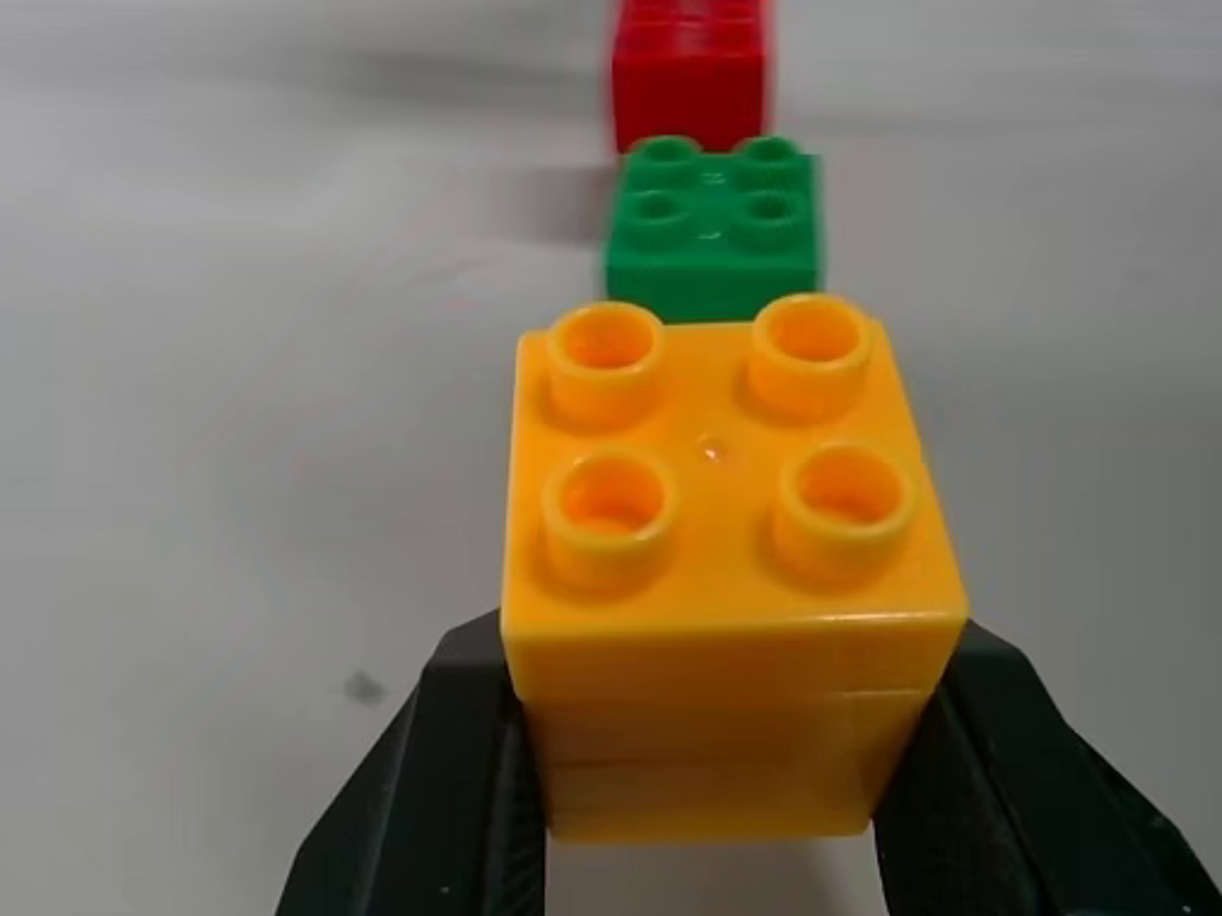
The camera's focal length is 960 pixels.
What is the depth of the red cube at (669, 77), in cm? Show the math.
Actual size ≈ 2.9 cm
Endpoints: (611, 77), (767, 77)
Apparent size = 767 - 611 = 156 px
Distance from the camera = focal length * actual size / apparent size = 960 * 2.9 / 156 = 17.8 cm
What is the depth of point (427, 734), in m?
0.071
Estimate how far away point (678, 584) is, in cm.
6.9
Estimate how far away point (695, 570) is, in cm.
7.0
